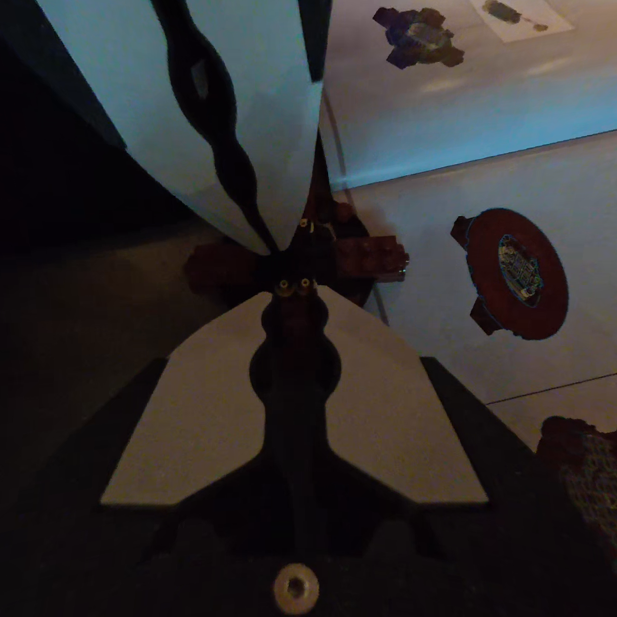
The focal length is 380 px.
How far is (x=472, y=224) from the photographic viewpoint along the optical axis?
0.540 ft

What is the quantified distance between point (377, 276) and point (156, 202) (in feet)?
0.316

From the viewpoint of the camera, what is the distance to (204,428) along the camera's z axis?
7.5 centimetres

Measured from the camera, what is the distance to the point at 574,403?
0.142 meters

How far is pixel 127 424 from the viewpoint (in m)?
0.075

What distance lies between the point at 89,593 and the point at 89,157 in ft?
0.539

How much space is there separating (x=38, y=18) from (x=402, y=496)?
13.4 cm

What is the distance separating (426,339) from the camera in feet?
0.493

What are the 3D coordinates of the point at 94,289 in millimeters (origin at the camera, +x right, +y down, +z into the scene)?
(-90, -7, 158)

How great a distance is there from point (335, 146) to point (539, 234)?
9.3 cm

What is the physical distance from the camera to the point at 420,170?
17.3 centimetres

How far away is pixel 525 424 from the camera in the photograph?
0.460ft

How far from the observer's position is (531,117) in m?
0.173

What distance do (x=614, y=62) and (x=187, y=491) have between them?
23.5 cm

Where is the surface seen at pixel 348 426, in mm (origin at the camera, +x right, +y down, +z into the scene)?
(8, 24, 76)

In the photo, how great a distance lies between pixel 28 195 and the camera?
6.31 inches

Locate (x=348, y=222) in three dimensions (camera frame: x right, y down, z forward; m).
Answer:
(0.016, -0.035, 0.160)
